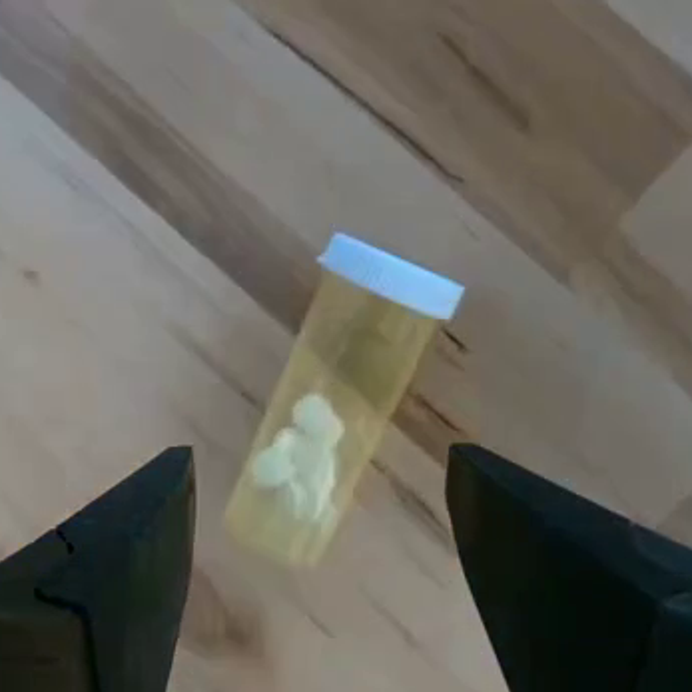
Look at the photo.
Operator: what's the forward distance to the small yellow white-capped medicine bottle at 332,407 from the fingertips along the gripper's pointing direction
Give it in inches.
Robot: 1.1 inches.
